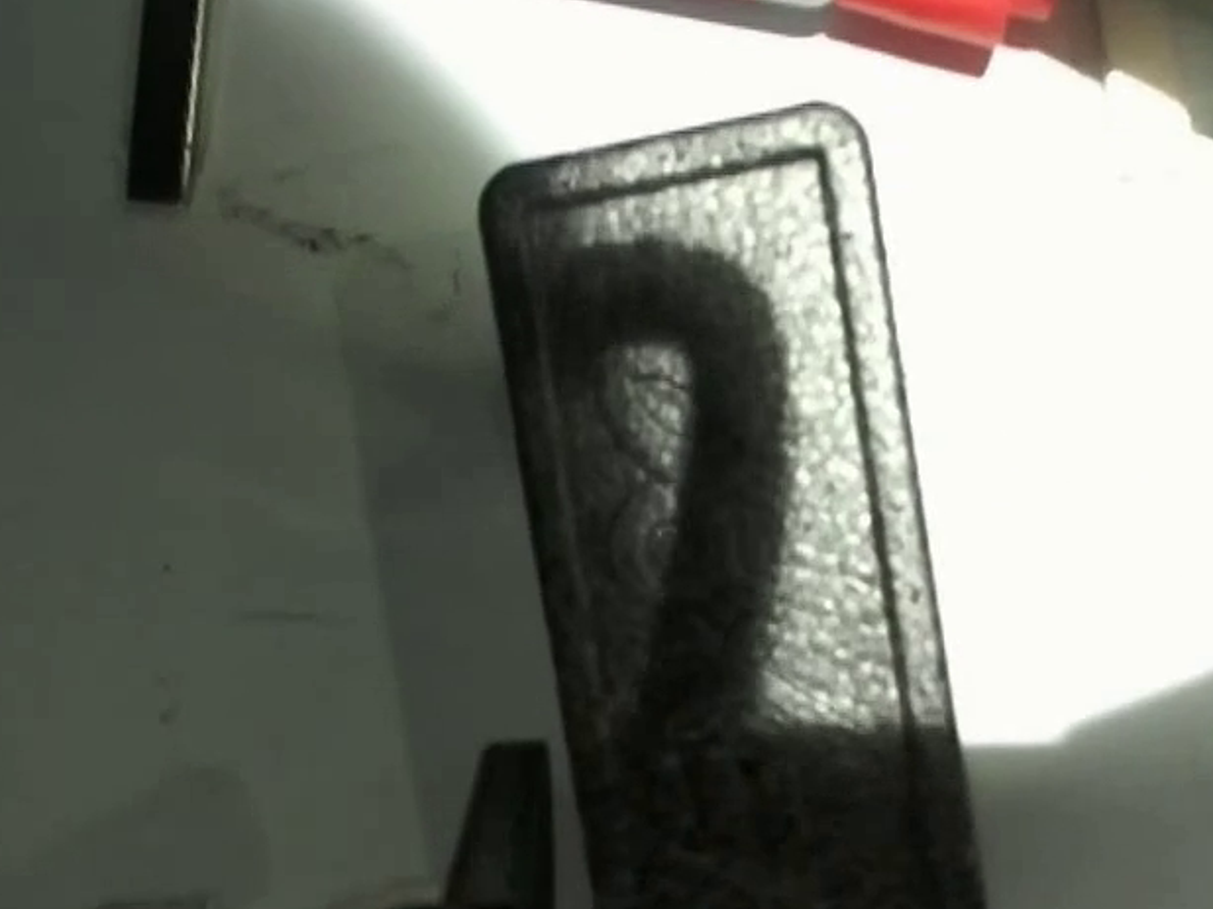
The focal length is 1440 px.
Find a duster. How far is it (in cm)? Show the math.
Pixel: (742, 582)
Endpoints: (552, 650), (932, 589)
Apparent size = sqrt((932 - 552)**2 + (650 - 589)**2) = 385 px
True size ~ 4.8 cm
Depth = focal length * true size / apparent size = 1440 * 4.8 / 385 = 18.0 cm
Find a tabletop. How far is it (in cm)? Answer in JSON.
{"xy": [65, 562], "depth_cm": 22.9}
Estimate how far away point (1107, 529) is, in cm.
20.5
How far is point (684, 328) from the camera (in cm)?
17.6
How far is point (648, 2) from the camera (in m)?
0.208
